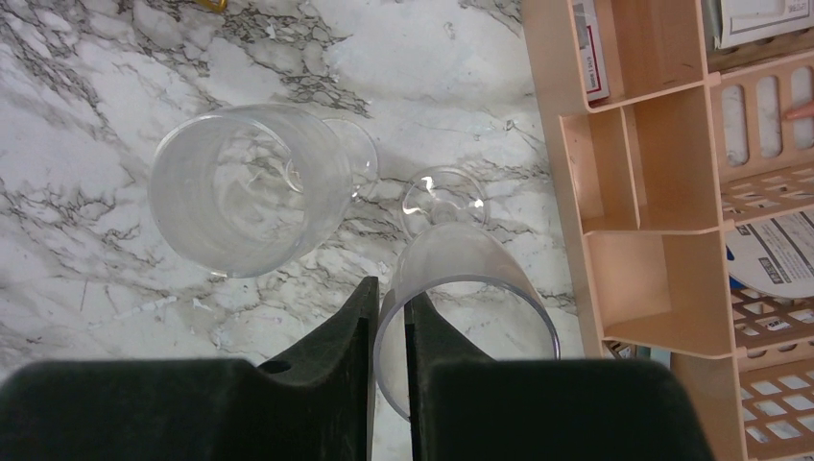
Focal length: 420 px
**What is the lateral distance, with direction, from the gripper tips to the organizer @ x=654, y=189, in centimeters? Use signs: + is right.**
17.7

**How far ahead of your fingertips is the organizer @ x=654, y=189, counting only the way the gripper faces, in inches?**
5.0

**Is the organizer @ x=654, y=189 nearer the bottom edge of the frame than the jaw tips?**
no

